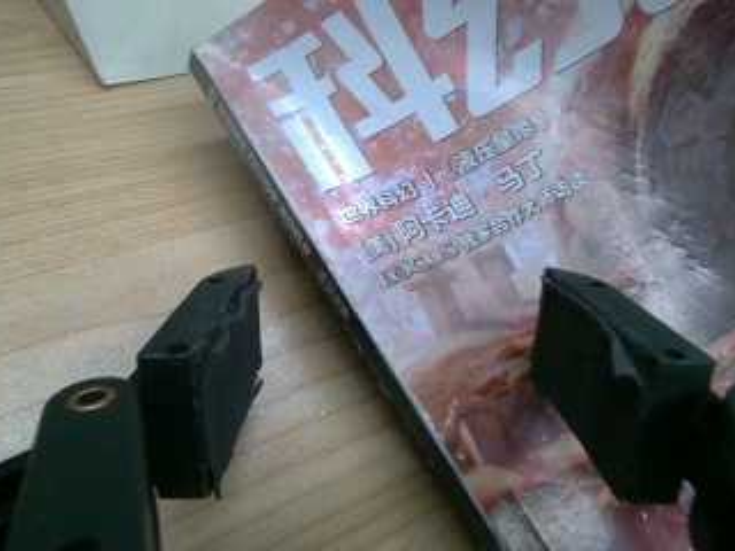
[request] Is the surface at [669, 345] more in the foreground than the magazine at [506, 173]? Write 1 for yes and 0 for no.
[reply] 1
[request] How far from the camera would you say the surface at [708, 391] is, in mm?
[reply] I'd say 66 mm.
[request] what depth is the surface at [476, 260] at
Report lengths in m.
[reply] About 0.107 m from the camera.
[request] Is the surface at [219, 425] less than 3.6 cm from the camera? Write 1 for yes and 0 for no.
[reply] 0
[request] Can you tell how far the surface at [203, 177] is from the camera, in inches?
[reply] Somewhere near 5.3 in.
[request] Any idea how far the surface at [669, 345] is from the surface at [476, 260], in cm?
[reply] It comes to 4.4 cm.
